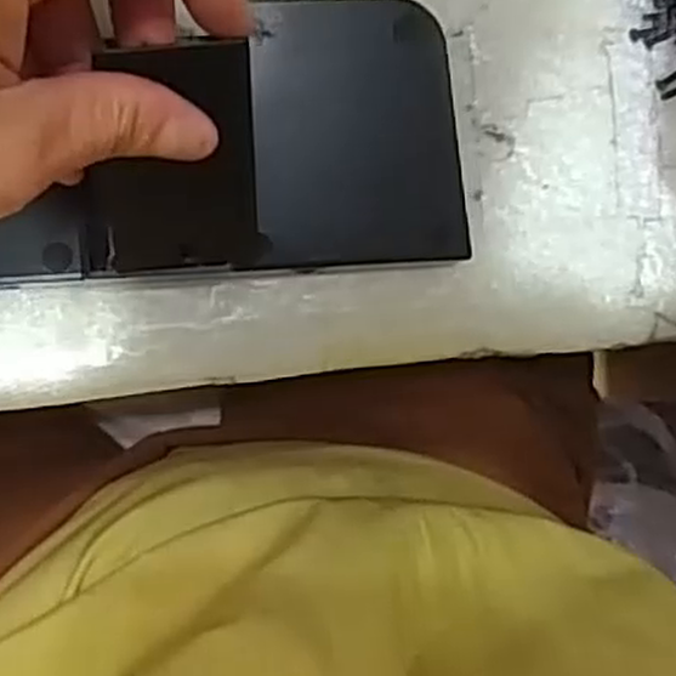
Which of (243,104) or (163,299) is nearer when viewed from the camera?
(243,104)

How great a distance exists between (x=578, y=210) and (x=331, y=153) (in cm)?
8.0

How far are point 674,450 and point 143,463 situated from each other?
665mm

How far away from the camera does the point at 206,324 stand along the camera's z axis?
10.37 inches

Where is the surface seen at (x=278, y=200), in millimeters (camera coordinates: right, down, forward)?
(-16, -36, 244)

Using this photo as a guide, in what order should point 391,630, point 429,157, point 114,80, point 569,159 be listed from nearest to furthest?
point 114,80 → point 391,630 → point 429,157 → point 569,159

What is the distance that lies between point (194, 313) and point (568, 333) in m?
0.112

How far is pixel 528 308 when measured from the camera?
0.929 feet

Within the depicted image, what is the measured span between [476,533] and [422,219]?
10.6 cm

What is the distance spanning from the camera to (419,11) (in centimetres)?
24.5

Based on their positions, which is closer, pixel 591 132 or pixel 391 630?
pixel 391 630

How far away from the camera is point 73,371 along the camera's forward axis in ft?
0.851

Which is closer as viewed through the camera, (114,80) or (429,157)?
(114,80)

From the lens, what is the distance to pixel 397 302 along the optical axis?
27.3cm

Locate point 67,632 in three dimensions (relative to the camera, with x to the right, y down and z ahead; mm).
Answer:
(-85, 91, 299)

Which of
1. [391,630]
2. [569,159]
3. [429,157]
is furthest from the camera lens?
[569,159]

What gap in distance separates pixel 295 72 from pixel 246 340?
0.077 meters

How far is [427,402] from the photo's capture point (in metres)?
0.426

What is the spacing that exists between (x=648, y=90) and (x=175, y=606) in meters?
0.211

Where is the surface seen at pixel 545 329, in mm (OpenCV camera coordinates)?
(61, -3, 287)

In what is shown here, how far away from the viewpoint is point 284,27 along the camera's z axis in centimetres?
23.9

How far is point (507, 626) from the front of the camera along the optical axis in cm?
26.5

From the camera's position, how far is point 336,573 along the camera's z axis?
25.2 cm
